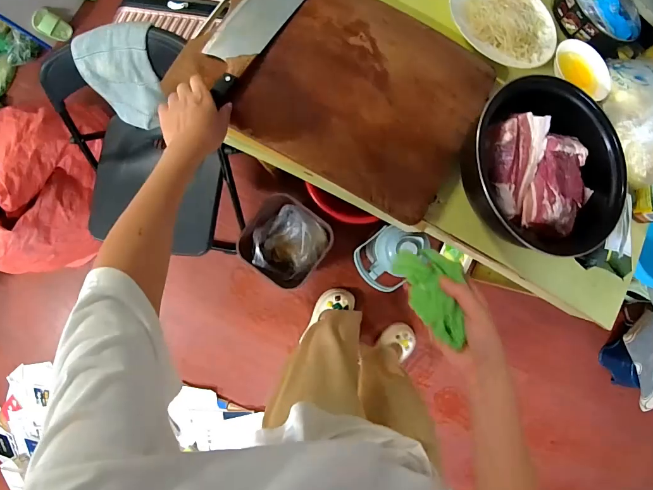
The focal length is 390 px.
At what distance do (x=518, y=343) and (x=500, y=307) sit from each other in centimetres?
18.8

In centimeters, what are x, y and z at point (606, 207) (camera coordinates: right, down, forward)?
(39.3, -5.9, 44.5)

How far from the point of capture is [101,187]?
0.950 meters

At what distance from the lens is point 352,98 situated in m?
0.527

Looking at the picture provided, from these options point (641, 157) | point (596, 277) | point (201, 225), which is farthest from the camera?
point (201, 225)

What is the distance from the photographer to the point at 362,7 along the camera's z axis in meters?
0.534

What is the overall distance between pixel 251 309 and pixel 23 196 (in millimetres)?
872

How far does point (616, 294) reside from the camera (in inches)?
22.11

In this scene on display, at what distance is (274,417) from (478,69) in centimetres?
64.4

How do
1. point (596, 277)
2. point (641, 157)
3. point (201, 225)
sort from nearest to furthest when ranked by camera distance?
point (641, 157), point (596, 277), point (201, 225)

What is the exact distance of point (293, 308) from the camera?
1345 mm

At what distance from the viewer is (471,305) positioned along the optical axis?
0.388m

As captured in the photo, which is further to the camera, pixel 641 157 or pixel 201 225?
pixel 201 225

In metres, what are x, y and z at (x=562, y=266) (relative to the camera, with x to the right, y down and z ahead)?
(0.413, 0.032, 0.591)

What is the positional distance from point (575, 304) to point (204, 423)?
1307 millimetres

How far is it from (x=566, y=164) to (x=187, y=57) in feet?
1.932

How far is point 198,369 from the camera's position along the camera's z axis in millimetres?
1354

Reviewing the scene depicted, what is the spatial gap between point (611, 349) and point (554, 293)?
1.093 m

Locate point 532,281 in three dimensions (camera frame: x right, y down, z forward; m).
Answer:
(0.355, 0.058, 0.604)

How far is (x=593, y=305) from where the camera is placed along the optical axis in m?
0.574

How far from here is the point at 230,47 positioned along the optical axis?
524mm
